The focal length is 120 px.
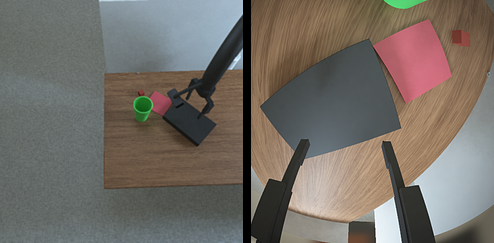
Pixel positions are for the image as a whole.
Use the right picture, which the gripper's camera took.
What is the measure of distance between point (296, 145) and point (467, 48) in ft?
1.179

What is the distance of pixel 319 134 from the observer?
0.166m

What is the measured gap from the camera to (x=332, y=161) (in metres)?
0.241

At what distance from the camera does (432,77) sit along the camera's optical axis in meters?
0.161

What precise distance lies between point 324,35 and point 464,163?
1.990ft

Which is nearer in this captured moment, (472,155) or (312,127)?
(312,127)

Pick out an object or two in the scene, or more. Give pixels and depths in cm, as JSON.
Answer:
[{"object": "box", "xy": [335, 103], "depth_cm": 14.3}, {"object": "cube", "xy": [459, 39], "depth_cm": 11.8}, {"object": "tile", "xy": [414, 59], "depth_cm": 14.6}]

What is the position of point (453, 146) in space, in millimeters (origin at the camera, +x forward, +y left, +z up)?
(474, -394, -115)

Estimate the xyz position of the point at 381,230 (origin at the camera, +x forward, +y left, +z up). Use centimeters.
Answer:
(65.5, -10.8, -85.7)

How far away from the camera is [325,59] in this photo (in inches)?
4.48

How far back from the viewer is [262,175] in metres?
0.279

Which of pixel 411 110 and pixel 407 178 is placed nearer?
pixel 411 110

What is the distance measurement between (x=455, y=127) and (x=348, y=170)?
0.900 feet

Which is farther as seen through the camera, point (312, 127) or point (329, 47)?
point (312, 127)

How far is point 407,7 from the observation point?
101 mm

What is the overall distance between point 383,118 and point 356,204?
1.389 feet

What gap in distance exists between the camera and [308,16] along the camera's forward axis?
0.320ft

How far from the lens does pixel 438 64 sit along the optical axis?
0.150 m
